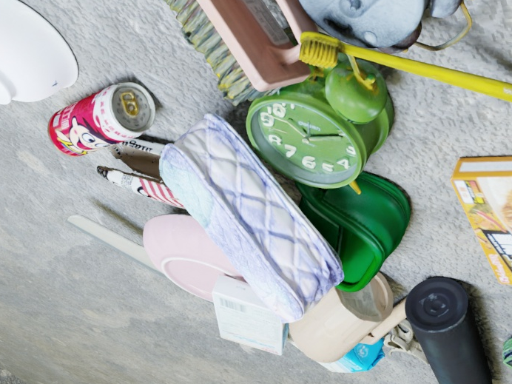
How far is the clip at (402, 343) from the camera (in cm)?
86.9
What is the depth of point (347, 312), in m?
0.747
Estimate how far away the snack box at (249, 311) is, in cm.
82.2
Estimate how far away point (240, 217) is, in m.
0.582
